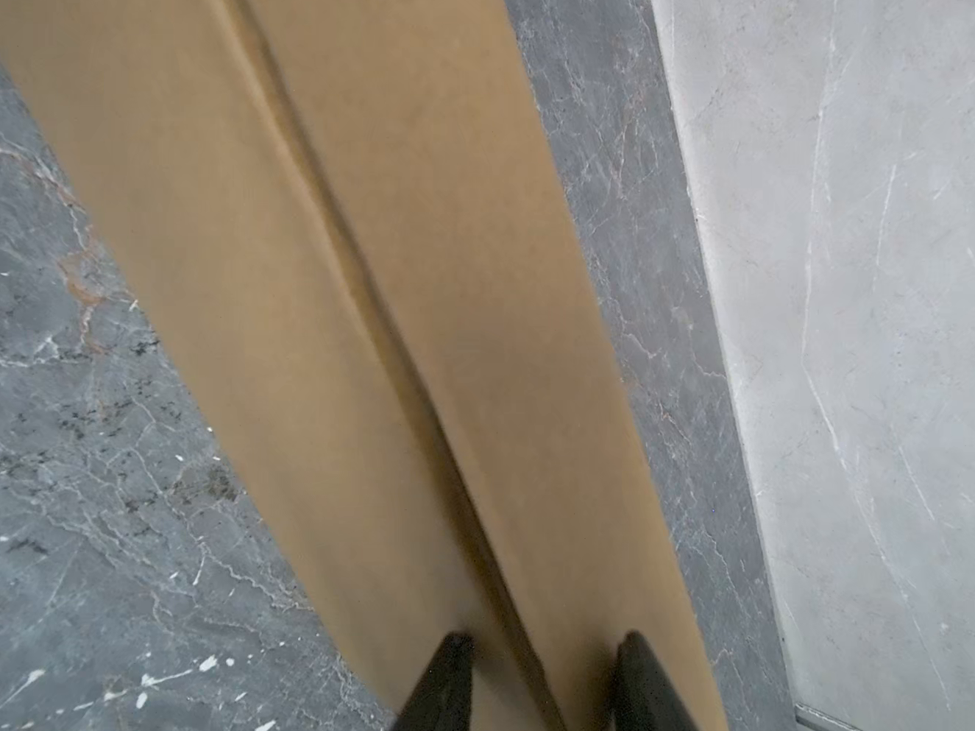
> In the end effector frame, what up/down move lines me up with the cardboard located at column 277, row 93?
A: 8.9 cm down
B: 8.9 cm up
B
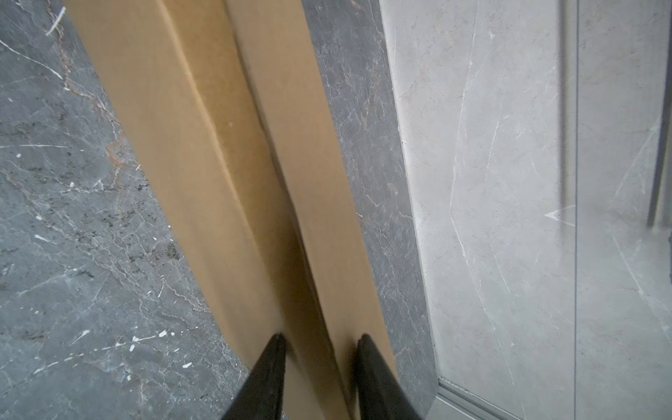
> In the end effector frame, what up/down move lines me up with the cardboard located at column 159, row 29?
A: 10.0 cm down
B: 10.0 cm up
B
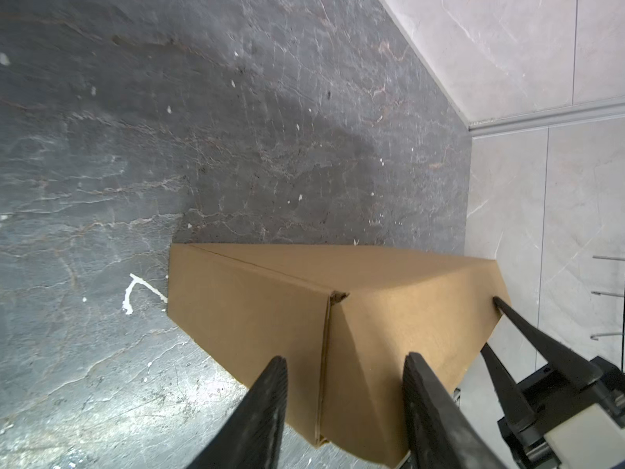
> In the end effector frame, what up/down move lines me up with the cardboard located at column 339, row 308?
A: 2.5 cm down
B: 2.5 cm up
B
